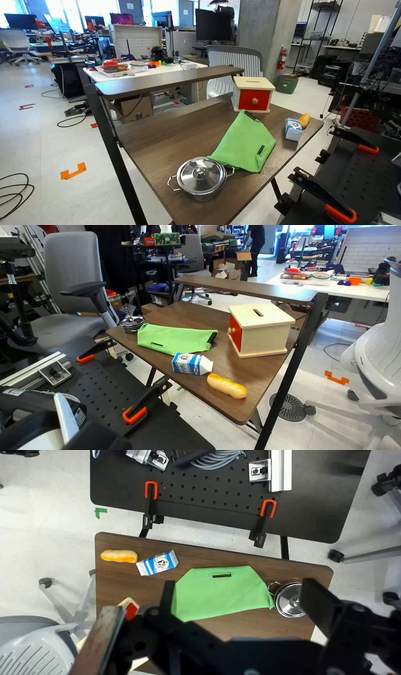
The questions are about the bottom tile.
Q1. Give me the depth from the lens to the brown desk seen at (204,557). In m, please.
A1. The depth is 0.610 m.

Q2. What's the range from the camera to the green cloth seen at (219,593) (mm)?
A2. Roughly 633 mm from the viewpoint.

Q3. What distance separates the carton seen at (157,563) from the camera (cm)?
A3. Close to 60.3 cm.

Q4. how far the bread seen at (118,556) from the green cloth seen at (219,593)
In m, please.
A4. That's roughly 0.291 m.

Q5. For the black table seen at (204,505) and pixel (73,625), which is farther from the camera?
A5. pixel (73,625)

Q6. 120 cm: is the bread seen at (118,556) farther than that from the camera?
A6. No

